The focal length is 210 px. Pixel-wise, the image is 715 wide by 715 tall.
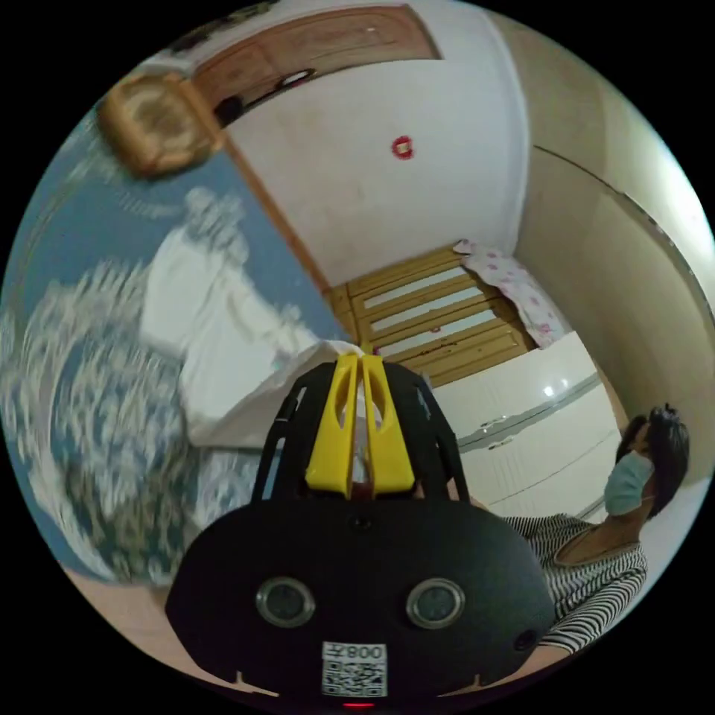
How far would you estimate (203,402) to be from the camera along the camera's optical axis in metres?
0.37

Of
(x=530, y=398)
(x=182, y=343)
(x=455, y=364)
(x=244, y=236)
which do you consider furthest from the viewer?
(x=455, y=364)

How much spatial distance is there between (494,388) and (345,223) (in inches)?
105.12

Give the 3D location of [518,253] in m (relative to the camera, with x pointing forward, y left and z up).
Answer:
(2.740, -2.751, 1.934)

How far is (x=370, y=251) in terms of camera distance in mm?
2842

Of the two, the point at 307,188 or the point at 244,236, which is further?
the point at 307,188

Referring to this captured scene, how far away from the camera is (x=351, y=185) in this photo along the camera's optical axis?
186.2cm

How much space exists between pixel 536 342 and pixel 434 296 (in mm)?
1489

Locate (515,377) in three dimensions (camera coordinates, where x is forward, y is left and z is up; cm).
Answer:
(188.0, -165.0, -14.7)

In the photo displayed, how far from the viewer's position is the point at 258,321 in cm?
63.0

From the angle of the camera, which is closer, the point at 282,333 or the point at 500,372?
the point at 282,333

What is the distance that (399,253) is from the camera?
2929 millimetres

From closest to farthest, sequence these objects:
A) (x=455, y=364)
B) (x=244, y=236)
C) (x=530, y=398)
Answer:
(x=244, y=236) < (x=530, y=398) < (x=455, y=364)

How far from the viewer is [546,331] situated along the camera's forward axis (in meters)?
1.75

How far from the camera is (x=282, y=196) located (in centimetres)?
181.9

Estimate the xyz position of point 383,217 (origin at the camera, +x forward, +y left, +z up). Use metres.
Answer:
(2.323, -0.289, 1.900)

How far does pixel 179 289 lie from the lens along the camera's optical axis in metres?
0.35

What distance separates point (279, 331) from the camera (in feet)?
2.42

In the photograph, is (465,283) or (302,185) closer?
(302,185)

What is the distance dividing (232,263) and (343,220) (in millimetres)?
2323

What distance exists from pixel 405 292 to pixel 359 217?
1250 millimetres

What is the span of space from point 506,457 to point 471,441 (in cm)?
39.3

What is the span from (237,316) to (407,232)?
2853 mm
